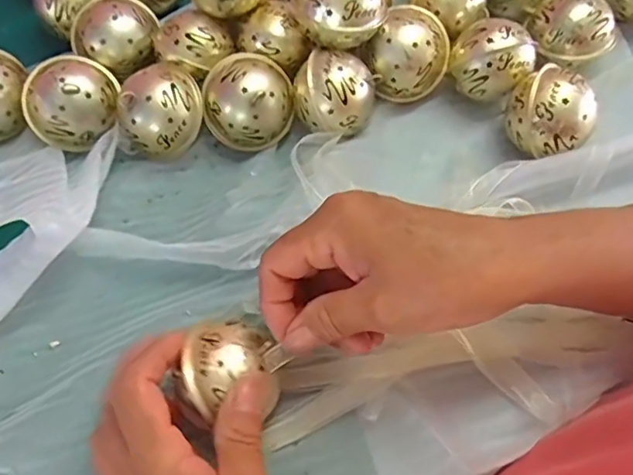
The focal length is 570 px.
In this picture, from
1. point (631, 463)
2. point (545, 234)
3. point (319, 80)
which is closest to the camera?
point (631, 463)

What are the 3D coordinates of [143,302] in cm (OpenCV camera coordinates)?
(-10.3, 3.9, 34.3)

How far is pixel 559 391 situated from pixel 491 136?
17.3 centimetres

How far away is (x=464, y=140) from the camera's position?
0.389 meters

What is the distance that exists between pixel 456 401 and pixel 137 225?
0.726ft

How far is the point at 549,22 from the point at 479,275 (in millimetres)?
244

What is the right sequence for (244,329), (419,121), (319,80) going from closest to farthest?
(244,329)
(319,80)
(419,121)

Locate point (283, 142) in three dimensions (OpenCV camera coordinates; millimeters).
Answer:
(-23, -66, 398)

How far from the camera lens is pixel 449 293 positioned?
234 mm

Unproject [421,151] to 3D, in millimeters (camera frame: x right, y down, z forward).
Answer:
(71, -58, 389)

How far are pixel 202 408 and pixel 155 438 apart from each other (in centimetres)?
3.6

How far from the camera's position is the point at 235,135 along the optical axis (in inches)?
14.59

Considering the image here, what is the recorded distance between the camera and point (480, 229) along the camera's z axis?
24.0 cm

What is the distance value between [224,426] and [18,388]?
0.142m

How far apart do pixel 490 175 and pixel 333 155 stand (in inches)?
3.87

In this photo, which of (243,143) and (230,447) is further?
(243,143)

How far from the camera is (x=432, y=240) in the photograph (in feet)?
0.780

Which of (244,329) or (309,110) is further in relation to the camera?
(309,110)

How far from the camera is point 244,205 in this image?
36.0 centimetres

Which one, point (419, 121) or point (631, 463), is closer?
point (631, 463)

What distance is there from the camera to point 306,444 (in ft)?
0.999

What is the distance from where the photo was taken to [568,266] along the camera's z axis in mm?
236

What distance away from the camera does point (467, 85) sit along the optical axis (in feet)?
1.251
